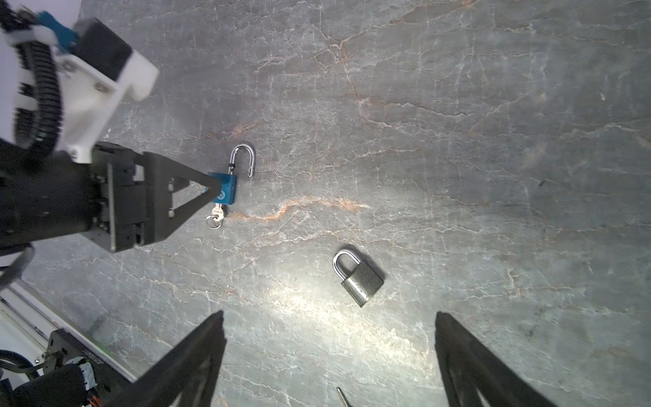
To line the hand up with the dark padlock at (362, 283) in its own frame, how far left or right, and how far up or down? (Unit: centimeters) Go 3 cm to the right and 8 cm down.
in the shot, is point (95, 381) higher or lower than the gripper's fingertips In the shot, point (95, 381) appears lower than the gripper's fingertips.
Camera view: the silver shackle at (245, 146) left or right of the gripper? For the silver shackle at (245, 146), it's left.
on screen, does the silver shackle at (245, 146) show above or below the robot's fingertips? In the picture, the silver shackle at (245, 146) is above the robot's fingertips.
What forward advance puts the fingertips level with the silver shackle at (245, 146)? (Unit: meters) Around 0.22 m forward.
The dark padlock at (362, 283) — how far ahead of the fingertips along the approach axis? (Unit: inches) 4 in in the pointing direction.
